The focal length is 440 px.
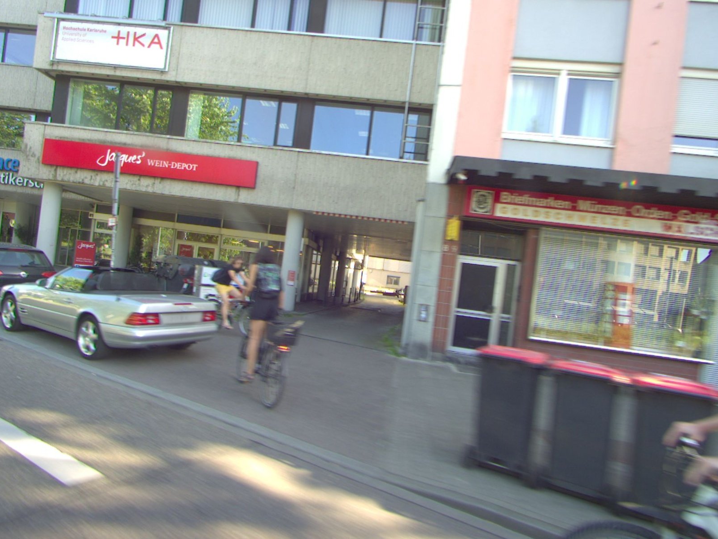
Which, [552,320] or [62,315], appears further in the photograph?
[552,320]

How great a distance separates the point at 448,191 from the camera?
369 inches

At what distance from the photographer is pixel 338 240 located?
2481 centimetres

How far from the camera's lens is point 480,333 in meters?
9.88

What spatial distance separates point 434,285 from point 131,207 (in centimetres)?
1775

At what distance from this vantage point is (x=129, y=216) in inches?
840

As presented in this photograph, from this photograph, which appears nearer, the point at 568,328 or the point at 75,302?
the point at 75,302

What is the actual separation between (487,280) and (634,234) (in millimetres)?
2897

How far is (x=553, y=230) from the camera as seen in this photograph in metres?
9.05

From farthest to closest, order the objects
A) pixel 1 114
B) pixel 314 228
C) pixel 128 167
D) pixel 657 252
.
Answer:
pixel 1 114, pixel 314 228, pixel 128 167, pixel 657 252

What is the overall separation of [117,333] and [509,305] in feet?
25.1

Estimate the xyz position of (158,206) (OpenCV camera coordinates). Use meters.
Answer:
(-8.94, -2.68, 19.49)

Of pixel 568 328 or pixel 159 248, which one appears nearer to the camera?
pixel 568 328

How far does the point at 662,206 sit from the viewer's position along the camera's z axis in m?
8.83

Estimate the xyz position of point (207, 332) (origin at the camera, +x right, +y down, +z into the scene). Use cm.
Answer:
(-243, 97, 701)

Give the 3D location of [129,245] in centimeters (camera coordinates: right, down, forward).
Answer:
(-1145, -115, 2183)

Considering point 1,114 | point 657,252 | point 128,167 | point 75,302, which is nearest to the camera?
point 75,302

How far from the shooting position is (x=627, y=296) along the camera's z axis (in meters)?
9.10

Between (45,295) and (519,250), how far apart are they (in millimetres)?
9394

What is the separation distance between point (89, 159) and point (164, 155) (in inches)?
108

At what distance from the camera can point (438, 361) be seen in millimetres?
9235

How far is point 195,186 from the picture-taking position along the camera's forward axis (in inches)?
615

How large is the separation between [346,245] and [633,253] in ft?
65.9
